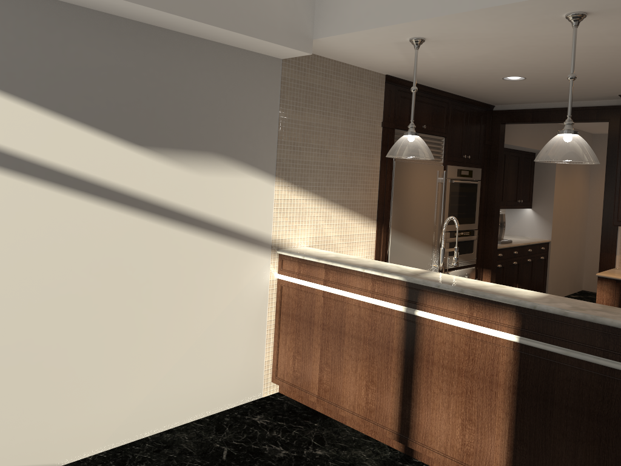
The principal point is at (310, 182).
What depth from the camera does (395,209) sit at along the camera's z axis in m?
5.01

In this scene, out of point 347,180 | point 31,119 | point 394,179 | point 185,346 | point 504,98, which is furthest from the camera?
point 504,98

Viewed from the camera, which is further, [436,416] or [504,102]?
[504,102]

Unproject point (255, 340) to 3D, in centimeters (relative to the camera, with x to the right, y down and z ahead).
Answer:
(-40, 114, 387)

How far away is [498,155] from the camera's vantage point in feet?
20.6

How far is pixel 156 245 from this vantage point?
3259mm

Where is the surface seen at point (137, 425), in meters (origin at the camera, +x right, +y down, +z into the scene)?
(-1.05, 1.47, 3.23)

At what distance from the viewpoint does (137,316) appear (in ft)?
10.5

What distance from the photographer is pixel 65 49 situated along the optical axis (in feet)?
9.23

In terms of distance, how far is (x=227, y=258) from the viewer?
365cm

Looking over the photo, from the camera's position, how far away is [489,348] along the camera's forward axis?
2832 mm

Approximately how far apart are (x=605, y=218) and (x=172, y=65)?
4.55m

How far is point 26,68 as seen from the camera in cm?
268

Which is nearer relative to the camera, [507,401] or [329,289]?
[507,401]

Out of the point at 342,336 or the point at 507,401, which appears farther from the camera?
the point at 342,336

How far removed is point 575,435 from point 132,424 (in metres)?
2.43

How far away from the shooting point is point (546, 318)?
2624 millimetres

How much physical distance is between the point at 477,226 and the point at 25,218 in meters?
4.85

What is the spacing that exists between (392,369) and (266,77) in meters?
2.12

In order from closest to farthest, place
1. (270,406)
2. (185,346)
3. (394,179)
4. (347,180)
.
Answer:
(185,346) < (270,406) < (347,180) < (394,179)

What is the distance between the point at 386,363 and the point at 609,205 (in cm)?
345

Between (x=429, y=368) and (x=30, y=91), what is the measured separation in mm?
2623

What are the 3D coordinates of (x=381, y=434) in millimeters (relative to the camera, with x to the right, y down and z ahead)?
(438, 1546, 3289)
